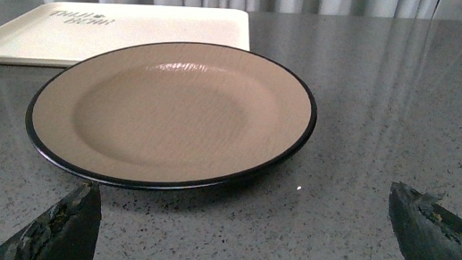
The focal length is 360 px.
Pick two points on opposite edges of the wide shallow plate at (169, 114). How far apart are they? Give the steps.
Actual span ≈ 21.3 cm
Edge pixels: (26, 121), (315, 110)
Span in the image = √((315 − 26)² + (121 − 110)²) = 289 px
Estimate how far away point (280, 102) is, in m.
0.301
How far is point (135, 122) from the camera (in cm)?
31.5
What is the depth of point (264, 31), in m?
0.612
